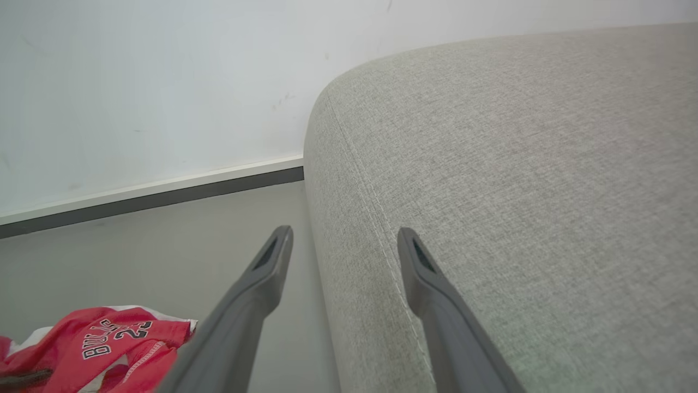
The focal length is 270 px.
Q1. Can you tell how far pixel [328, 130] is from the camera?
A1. 9.4 in

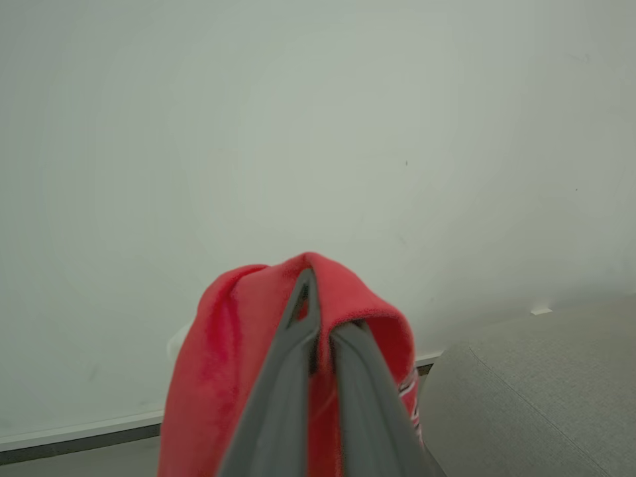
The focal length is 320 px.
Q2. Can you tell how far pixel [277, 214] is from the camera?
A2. 24.0 in

